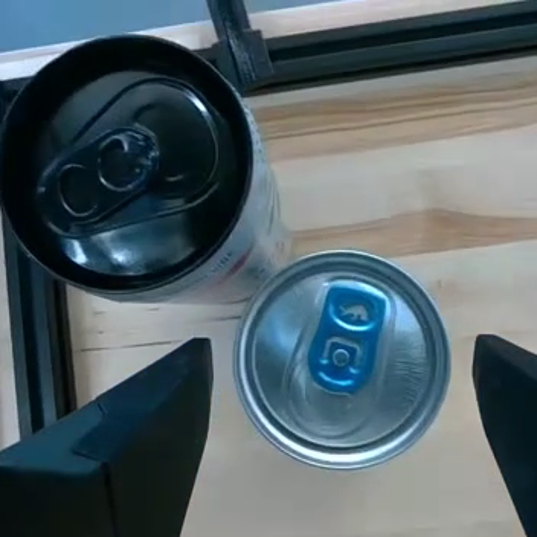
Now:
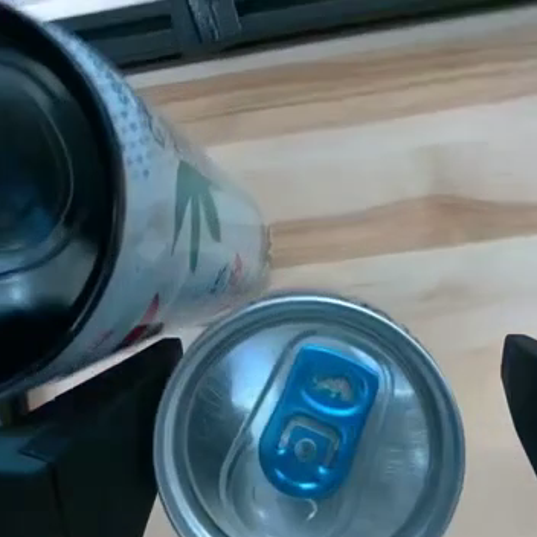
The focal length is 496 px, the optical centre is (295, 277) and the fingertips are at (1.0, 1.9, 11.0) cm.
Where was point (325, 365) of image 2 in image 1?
[349, 297]
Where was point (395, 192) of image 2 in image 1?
[397, 207]
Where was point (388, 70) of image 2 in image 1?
[390, 108]
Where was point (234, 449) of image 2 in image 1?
[290, 361]
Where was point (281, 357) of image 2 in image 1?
[320, 294]
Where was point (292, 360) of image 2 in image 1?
[327, 296]
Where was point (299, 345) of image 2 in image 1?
[332, 285]
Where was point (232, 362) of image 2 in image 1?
[292, 301]
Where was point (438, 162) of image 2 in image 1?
[432, 182]
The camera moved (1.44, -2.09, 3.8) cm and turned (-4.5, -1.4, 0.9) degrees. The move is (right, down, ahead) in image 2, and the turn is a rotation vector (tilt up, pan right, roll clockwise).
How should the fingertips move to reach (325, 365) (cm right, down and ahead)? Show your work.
Same point in image 1: (349, 297)
Lens distortion: small
Corrected for the turn = (349, 297) rotated by (4.5, 1.4, -0.9) degrees = (361, 257)
Disparity in y = 257 - 365 = -108 px
Pixels from centre = 257 - 277 = -20 px
Depth = (focal length * move down - pixels from centre * move ahead) / disparity = (496 * (-2.09) - (-20) * 3.8) / (-108) = (-1036.64 - (-76)) / (-108) = -960.64 / (-108) = 8.9 cm
Right of the camera = (x - centre x) * depth / focal length = (325 - 295) * 8.9 / 496 = 0.5 cm
Down from the camera = (y - centre y) * depth / focal length = (365 - 277) * 8.9 / 496 = 1.6 cm
Offset = (right, down, depth) - fingertips = (0.5, 1.6, 8.9) - (1.0, 1.9, 11.0) = (-0.5, -0.3, -2.1) cm
Between the fingers? yes
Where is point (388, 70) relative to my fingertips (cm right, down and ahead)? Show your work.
Same point in image 1: (390, 108)
Lens distortion: small
Corrected for the turn = (390, 108) rotated by (4.5, 1.4, -0.9) degrees = (403, 61)
Disparity in x = 403 - 388 = 15 px
Pixels from centre = 403 - 295 = 108 px
Depth = (focal length * move right - pixels from centre * move ahead) / disparity = (496 * 1.44 - 108 * 3.8) / 15 = (714.24 - 410.4) / 15 = 303.84 / 15 = 20.3 cm
Right of the camera = (x - centre x) * depth / focal length = (388 - 295) * 20.3 / 496 = 3.8 cm
Down from the camera = (y - centre y) * depth / focal length = (70 - 277) * 20.3 / 496 = -8.5 cm
Offset = (right, down, depth) - fingertips = (3.8, -8.5, 20.3) - (1.0, 1.9, 11.0) = (2.8, -10.4, 9.3) cm
Between the fingers? no
